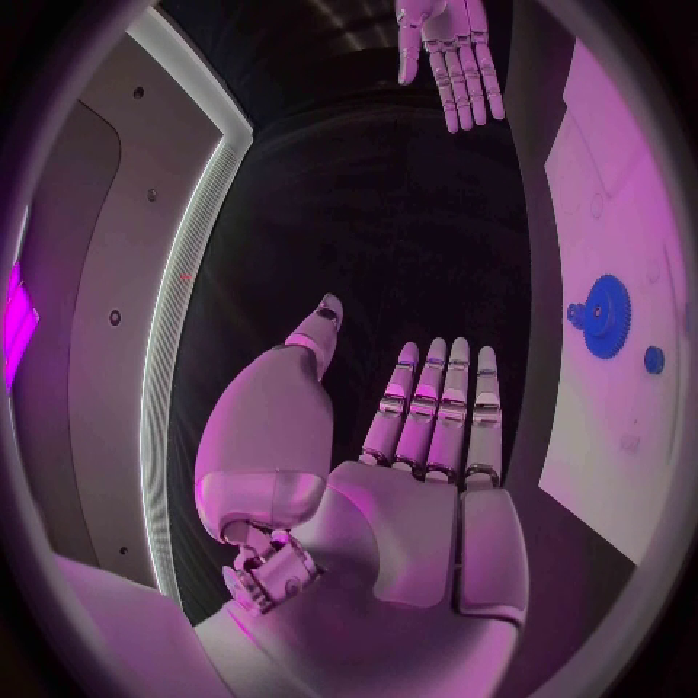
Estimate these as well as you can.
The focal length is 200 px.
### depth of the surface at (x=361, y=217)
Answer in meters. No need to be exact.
0.69 meters

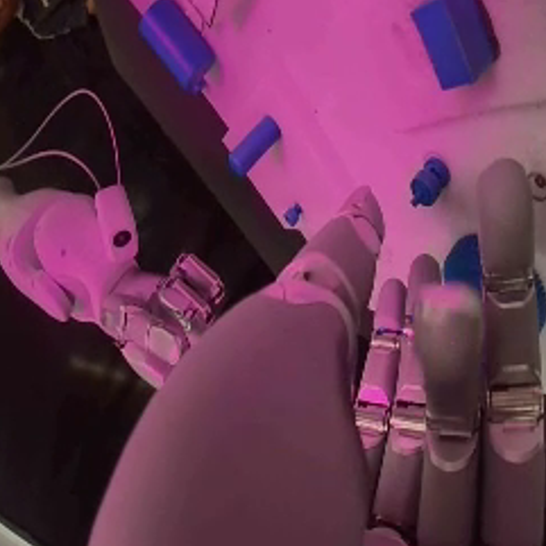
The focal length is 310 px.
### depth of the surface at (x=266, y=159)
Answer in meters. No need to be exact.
0.27 meters

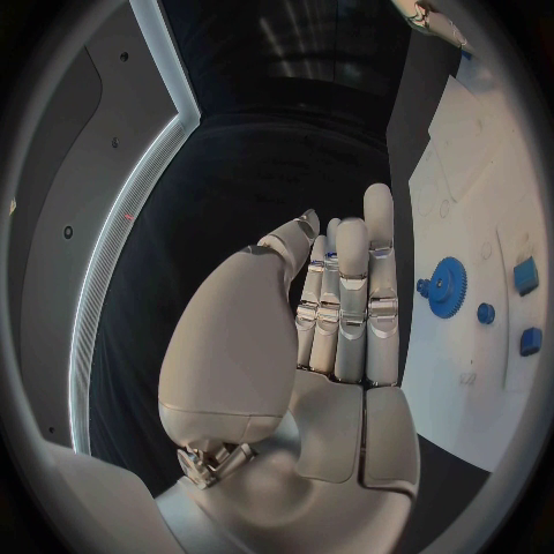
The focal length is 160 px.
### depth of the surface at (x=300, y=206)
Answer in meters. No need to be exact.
0.71 meters

